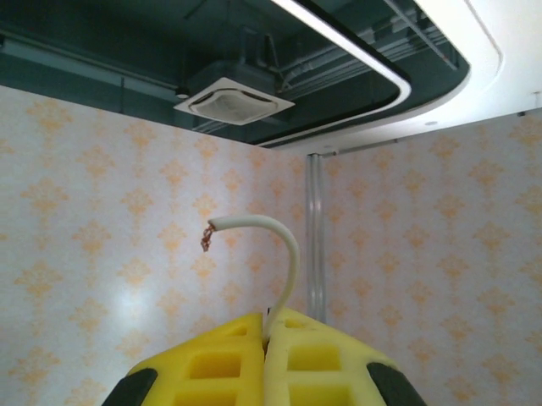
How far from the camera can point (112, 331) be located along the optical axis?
551mm

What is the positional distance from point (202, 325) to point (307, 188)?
1.471ft

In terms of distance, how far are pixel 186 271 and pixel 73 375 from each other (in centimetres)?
24.2

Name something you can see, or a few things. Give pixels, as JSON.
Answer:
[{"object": "white cable", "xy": [292, 255]}]

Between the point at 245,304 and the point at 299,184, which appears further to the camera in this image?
the point at 299,184

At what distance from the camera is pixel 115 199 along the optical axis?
56.9cm

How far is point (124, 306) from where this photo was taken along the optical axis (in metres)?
0.568

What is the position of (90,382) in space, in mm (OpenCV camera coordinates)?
(-280, 284, 522)

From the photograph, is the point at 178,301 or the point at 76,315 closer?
the point at 76,315

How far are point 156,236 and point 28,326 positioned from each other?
23.0 cm

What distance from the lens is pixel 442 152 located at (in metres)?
0.702

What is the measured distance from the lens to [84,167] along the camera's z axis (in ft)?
1.761

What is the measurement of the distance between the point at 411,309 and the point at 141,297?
56.8 centimetres

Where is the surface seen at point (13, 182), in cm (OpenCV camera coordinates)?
(-36.2, -3.1, 47.2)

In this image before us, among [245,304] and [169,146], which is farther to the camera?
[245,304]

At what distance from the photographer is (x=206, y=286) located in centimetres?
68.4

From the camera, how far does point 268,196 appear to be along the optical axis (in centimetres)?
82.2

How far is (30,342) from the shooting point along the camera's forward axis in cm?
47.4
